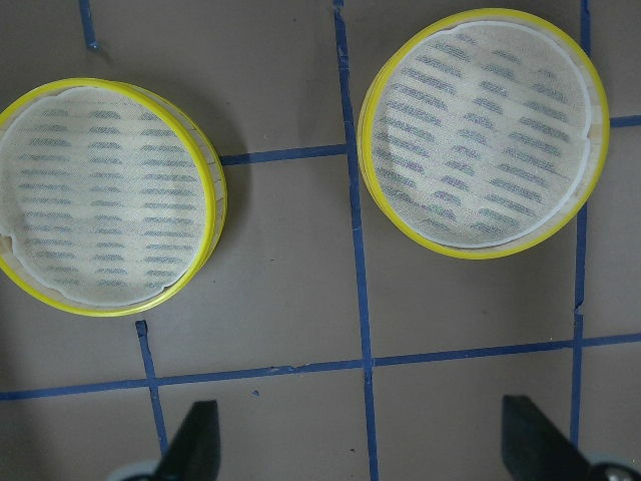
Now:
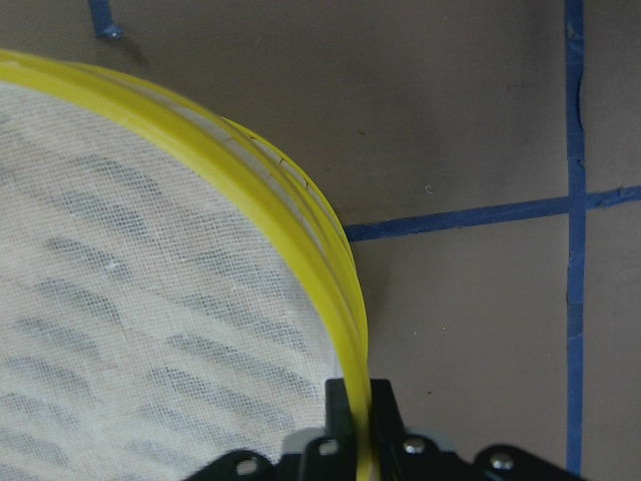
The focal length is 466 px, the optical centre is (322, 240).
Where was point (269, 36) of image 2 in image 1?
[177, 50]
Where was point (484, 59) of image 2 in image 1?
[293, 65]
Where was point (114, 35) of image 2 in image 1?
[95, 47]
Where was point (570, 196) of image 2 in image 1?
[347, 144]
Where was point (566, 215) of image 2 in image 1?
[346, 155]
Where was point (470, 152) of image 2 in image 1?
[288, 117]
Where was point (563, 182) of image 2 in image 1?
[342, 136]
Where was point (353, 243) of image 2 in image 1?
[224, 166]
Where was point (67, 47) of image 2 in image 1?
[71, 52]
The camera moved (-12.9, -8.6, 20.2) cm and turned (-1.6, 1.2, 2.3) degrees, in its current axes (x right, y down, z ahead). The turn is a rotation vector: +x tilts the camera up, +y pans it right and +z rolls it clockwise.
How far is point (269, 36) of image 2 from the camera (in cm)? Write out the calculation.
Same point in image 1: (177, 50)
Lens distortion: small
Without the rotation = (177, 50) rotated by (1.6, -1.2, -2.3) degrees = (157, 40)
Disparity in x = 157 - 269 = -112 px
Pixels from centre = 157 - 322 = -165 px
Depth = (focal length * move right - pixels from centre * move ahead) / disparity = (466 * (-12.9) - (-165) * 20.2) / (-112) = (-6011.4 - (-3333)) / (-112) = -2678.4 / (-112) = 23.9 cm
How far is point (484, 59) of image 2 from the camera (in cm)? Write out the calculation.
Same point in image 1: (293, 65)
Lens distortion: small
Without the rotation = (293, 65) rotated by (1.6, -1.2, -2.3) degrees = (275, 51)
Disparity in x = 275 - 484 = -209 px
Pixels from centre = 275 - 322 = -47 px
Depth = (focal length * move right - pixels from centre * move ahead) / disparity = (466 * (-12.9) - (-47) * 20.2) / (-209) = (-6011.4 - (-949.4)) / (-209) = -5062 / (-209) = 24.2 cm
